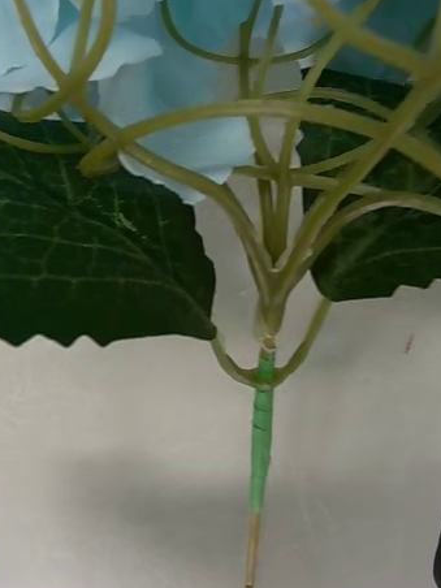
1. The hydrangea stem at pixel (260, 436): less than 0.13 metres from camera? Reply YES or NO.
YES.
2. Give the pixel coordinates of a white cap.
Not visible.
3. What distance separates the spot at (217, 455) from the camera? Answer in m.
Around 0.145 metres.
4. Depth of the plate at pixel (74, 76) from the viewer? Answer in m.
Not visible.
